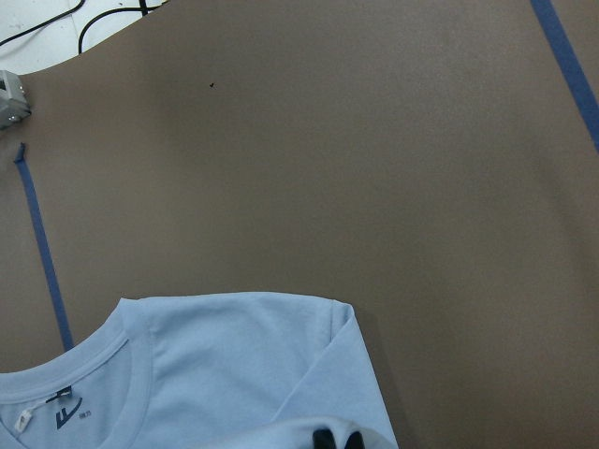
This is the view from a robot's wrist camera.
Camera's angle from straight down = 17°
